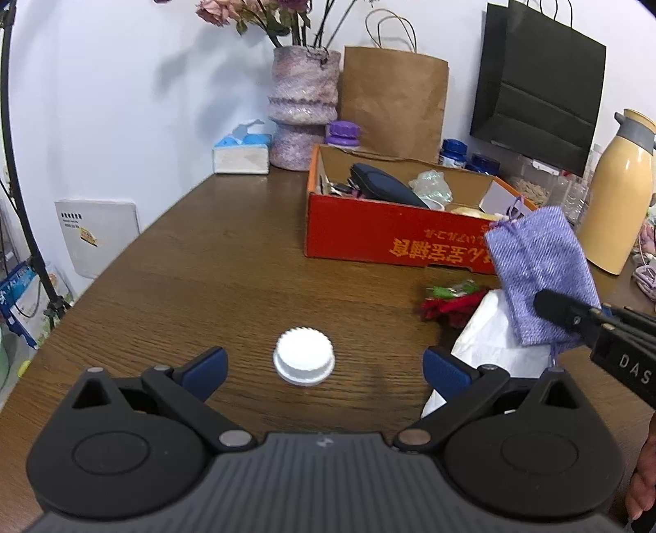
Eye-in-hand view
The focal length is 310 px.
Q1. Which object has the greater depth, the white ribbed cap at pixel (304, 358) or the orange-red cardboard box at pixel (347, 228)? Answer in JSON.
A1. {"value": "orange-red cardboard box"}

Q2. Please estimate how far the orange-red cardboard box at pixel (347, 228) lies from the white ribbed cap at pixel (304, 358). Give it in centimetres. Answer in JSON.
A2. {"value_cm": 14.5}

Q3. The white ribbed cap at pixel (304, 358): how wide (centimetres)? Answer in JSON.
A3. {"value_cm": 4.0}

